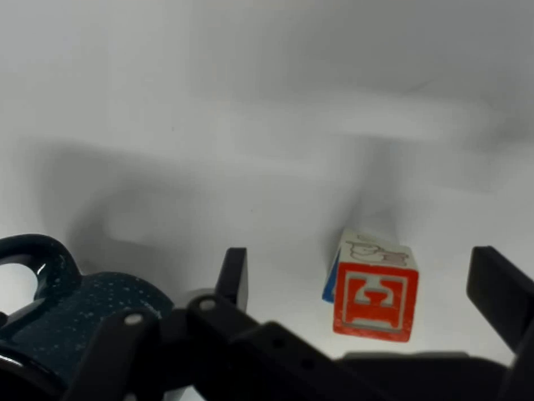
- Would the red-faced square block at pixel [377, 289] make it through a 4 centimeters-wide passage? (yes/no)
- yes
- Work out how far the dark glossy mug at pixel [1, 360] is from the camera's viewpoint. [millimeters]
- ~157 millimeters
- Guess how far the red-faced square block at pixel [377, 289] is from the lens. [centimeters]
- ~16 centimeters
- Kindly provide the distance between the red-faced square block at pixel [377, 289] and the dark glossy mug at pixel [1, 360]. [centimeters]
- ~14 centimeters
